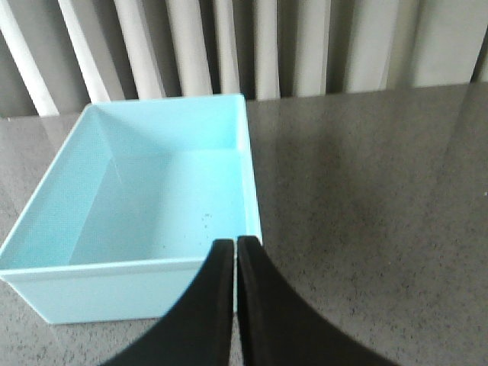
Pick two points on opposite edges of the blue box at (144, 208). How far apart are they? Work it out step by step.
Physical span ≈ 23.4 cm
Edges: (18, 218), (256, 200)
Span in pixels = √((256 - 18)² + (218 - 200)²) = 239 px
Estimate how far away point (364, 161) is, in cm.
57.6
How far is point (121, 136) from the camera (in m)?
0.606
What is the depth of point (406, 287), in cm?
40.3
